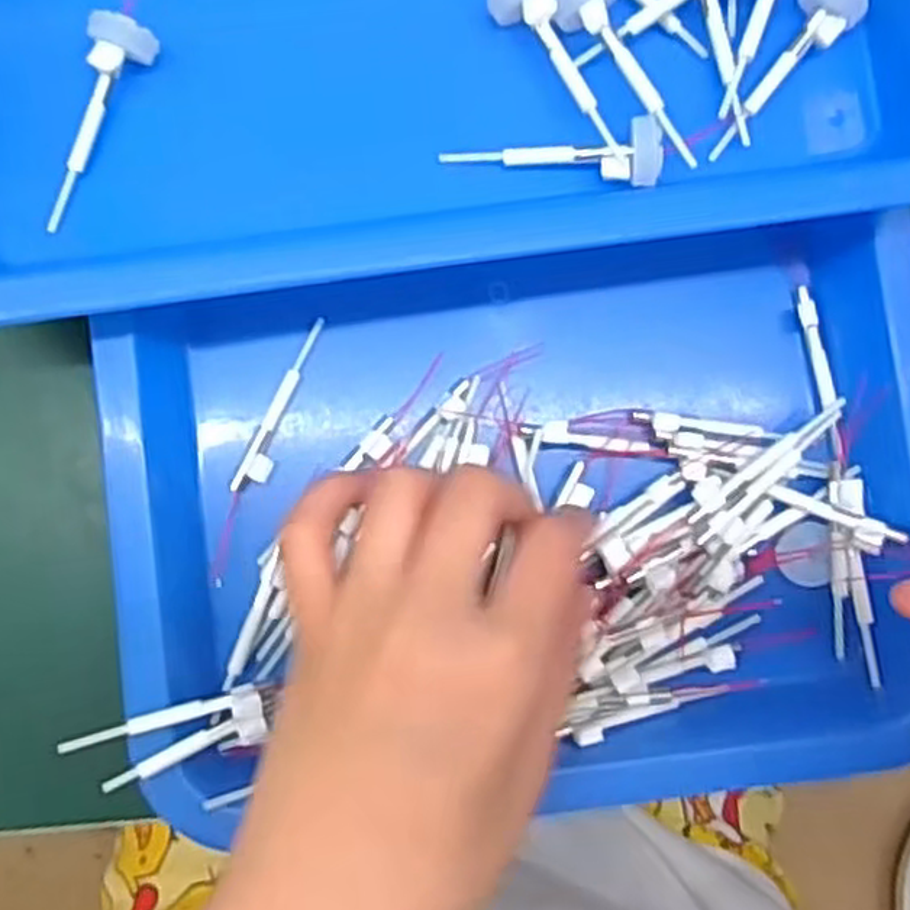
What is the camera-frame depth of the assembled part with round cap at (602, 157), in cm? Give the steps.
Opposite edges: (439, 156), (665, 156)
True size parallel to the image plane ≈ 6.9 cm
Apparent size = 665 - 439 = 226 px
Focal length ≈ 990 px
Depth = focal length · true size / apparent size = 990 · 6.9 / 226 = 30.2 cm
